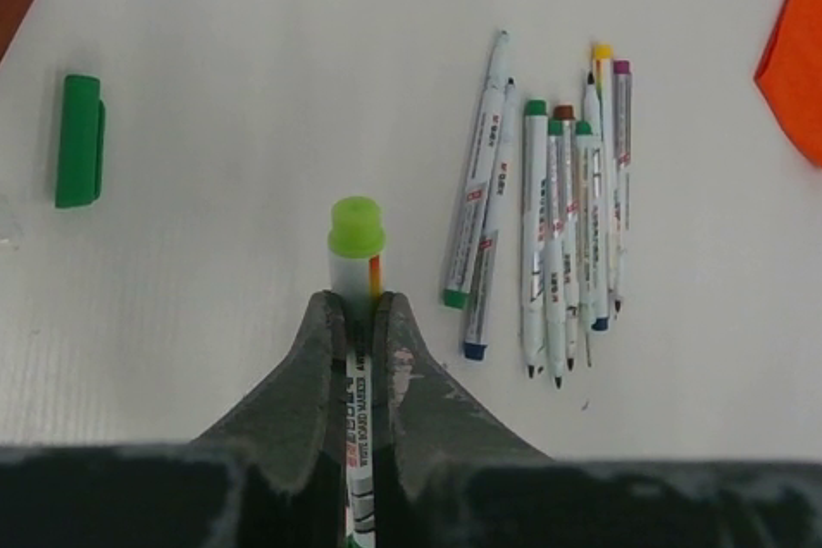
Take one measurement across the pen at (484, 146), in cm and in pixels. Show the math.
Real span ≈ 12.9 cm
Endpoints: (451, 308), (507, 34)
Span in pixels = √((507 - 451)² + (308 - 34)²) = 280 px
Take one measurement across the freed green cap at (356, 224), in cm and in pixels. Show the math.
Real span ≈ 1.1 cm
Endpoints: (356, 197), (356, 257)
Span in pixels = 257 - 197 = 60 px
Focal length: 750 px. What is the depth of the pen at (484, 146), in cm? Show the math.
Depth = focal length · real span / span in pixels = 750 · 12.9 / 280 = 34.6 cm
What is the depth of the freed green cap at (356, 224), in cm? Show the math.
Depth = focal length · real span / span in pixels = 750 · 1.1 / 60 = 13.8 cm
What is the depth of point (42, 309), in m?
0.236
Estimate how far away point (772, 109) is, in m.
0.506
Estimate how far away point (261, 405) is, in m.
0.089
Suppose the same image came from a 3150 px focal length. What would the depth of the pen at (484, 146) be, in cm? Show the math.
Depth = focal length · real span / span in pixels = 3150 · 12.9 / 280 = 145.1 cm
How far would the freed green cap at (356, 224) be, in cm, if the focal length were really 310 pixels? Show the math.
Depth = focal length · real span / span in pixels = 310 · 1.1 / 60 = 5.7 cm
